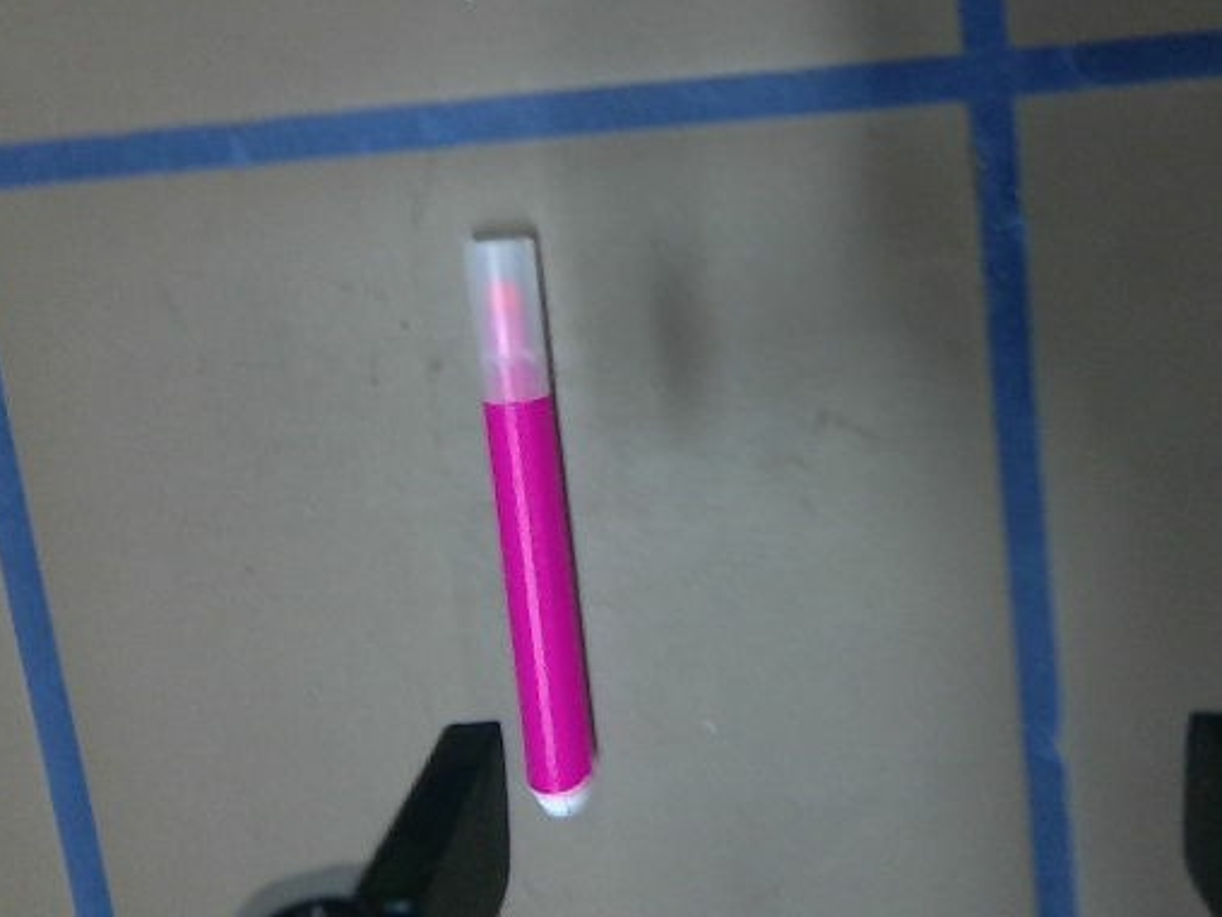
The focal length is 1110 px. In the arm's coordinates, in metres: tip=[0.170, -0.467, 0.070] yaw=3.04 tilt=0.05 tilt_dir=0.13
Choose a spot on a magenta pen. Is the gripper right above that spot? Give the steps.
Magenta pen: at (532, 583)
Going straight down, the gripper lands at: (828, 562)
Offset right in the picture ≈ -0.067 m
Offset up in the picture ≈ -0.007 m
Picture right, in the arm's axes = (cos(yaw), sin(yaw)) = (cos(3.04), sin(3.04)) = (-0.995, 0.101)
Picture up, in the arm's axes = (-sin(yaw), cos(yaw)) = (-0.101, -0.995)
Move = offset right · picture right + offset up · picture up = -0.067 · (-0.995, 0.101) + (-0.007) · (-0.101, -0.995) = (0.067, 0.000) m
New position = tip + move = (0.170, -0.467) + (0.067, 0.000) = (0.237, -0.467) m
Length of the move = √(0.067² + 0.000²) = 0.067 m
Lined up (within 0.02 m)? 0.067 ≥ 0.02, so no
